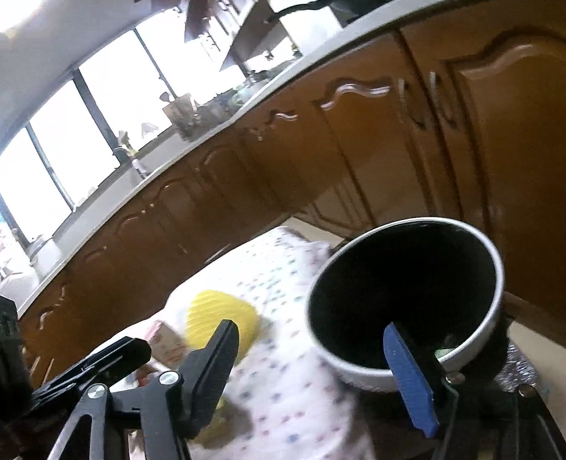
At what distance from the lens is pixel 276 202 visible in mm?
1761

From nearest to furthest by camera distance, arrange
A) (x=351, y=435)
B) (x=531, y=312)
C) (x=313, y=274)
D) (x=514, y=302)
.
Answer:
(x=351, y=435)
(x=313, y=274)
(x=531, y=312)
(x=514, y=302)

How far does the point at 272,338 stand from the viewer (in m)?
0.29

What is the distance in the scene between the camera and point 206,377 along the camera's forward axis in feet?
0.25

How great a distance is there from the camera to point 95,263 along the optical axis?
1.42m

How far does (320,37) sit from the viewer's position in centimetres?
87.0

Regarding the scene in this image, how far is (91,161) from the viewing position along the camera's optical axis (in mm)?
1845

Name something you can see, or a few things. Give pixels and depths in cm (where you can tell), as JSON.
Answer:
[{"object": "bin", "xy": [493, 304], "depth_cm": 15.0}, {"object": "yellow foam", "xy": [220, 315]}]

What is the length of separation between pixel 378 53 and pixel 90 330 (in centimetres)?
178.2

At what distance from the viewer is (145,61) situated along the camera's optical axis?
5.930ft

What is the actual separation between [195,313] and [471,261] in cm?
32.3

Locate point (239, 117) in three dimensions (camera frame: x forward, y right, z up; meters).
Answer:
(1.308, -0.231, 0.586)

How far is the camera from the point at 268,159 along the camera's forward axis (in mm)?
1414

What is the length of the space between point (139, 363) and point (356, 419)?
0.577 ft

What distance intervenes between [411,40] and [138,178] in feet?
6.76

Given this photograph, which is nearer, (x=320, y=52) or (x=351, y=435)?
(x=351, y=435)

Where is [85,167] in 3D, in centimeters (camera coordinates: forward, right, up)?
(183.3, -171.2, 58.2)

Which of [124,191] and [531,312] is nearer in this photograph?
[531,312]
